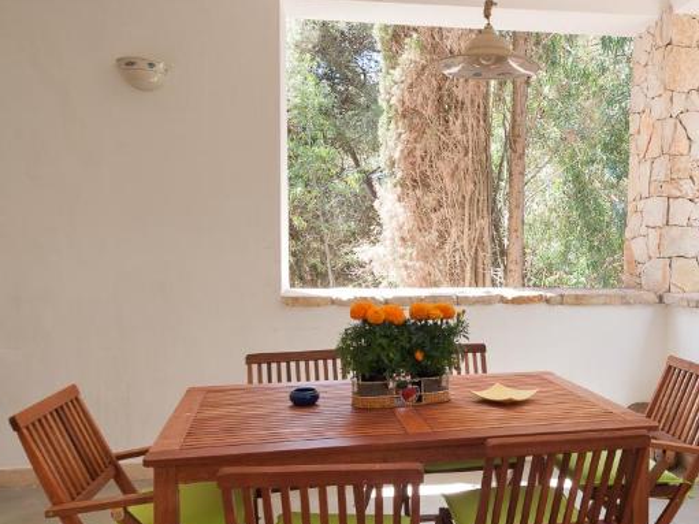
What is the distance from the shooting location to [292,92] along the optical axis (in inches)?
370

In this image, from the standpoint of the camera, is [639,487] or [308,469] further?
[639,487]

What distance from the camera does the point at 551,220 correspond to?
26.9ft

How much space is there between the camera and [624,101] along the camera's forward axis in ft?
25.0

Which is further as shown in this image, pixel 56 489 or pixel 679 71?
pixel 679 71

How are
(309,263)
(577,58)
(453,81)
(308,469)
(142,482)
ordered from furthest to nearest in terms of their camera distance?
(309,263), (577,58), (453,81), (142,482), (308,469)

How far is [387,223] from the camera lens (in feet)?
21.4

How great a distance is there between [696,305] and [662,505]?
42.6 inches

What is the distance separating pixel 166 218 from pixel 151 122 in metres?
0.50

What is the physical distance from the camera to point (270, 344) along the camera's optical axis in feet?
13.4

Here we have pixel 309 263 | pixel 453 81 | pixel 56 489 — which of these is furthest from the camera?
pixel 309 263

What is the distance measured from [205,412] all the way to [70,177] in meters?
2.11

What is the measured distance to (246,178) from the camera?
4093 millimetres

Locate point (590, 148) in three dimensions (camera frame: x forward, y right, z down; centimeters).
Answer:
(790, 265, -125)

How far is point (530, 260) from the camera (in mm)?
8352

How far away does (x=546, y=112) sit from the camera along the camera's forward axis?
8.06 meters

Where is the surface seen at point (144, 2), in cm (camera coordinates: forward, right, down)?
(408, -105, -135)

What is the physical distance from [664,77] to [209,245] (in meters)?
2.74

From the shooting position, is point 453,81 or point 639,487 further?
point 453,81

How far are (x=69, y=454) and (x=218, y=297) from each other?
1.85m

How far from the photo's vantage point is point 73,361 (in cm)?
405

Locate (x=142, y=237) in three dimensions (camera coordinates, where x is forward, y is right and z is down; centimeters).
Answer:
(407, -108, -12)

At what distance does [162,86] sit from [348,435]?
2637mm
